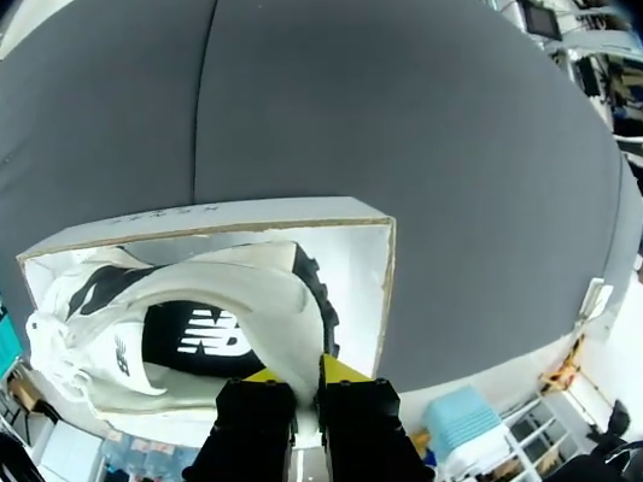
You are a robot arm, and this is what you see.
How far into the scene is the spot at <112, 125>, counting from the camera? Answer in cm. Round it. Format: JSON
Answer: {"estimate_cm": 19}
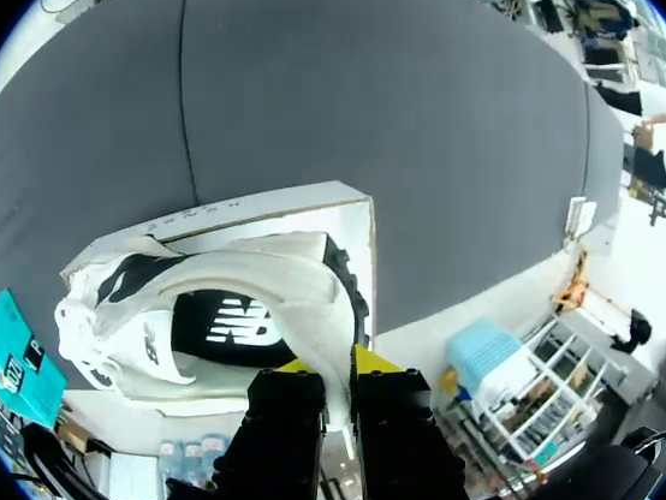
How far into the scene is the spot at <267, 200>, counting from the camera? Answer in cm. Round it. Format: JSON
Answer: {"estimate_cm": 27}
